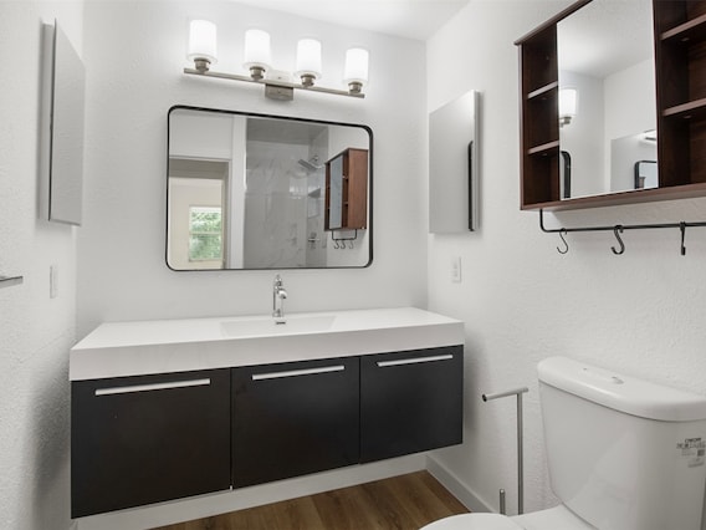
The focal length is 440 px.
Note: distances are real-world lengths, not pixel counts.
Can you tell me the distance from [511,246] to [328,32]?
1.45 m

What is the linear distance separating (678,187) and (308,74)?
1.62 meters

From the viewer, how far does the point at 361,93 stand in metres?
2.25

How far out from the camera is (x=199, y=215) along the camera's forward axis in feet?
6.69

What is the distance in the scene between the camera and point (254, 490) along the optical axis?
81.3 inches

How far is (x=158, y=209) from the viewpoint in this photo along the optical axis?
78.9 inches

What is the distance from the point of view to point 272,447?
1.64 metres

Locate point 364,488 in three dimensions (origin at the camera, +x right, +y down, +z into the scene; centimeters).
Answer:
(6, 113, 222)

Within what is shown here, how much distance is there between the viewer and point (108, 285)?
1927 millimetres

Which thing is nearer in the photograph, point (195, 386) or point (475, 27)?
point (195, 386)

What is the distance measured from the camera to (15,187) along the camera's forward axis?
1.23 m

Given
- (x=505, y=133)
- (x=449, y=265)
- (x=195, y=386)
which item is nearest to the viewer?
(x=195, y=386)

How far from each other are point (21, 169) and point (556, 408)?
174 centimetres

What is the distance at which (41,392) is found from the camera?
4.81 feet

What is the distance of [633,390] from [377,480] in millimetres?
1506

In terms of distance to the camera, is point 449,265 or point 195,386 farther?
point 449,265

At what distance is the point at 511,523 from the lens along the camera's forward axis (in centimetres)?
125

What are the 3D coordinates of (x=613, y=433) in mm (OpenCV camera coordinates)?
(685, 443, 1148)

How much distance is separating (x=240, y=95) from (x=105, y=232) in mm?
885

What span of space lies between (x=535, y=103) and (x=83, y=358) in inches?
69.3

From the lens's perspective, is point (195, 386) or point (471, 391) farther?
point (471, 391)

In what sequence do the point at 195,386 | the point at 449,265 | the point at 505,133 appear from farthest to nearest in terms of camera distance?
the point at 449,265, the point at 505,133, the point at 195,386

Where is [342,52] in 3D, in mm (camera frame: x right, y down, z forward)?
(-55, -1116, 2313)
